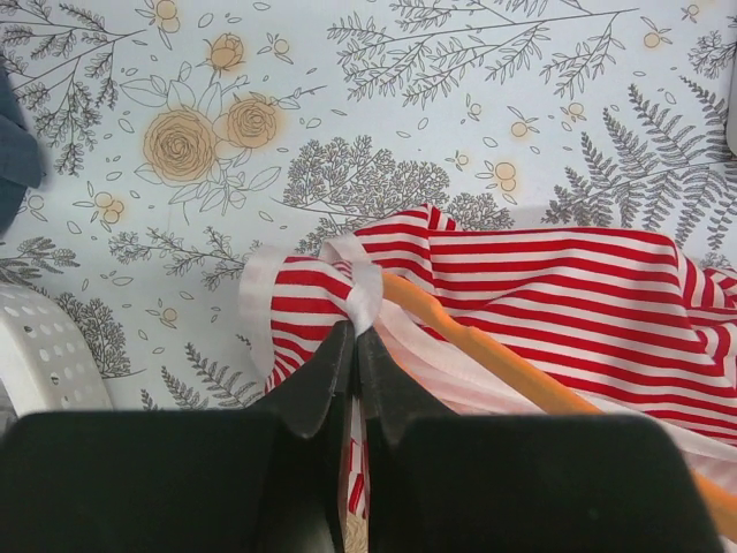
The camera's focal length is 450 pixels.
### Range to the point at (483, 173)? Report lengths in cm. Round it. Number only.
25

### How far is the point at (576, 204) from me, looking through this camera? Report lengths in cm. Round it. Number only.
25

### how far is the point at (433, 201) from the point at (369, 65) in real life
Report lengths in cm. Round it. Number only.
8

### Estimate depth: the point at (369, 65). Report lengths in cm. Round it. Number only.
24

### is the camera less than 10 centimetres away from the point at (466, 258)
no

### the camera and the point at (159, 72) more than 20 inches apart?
no

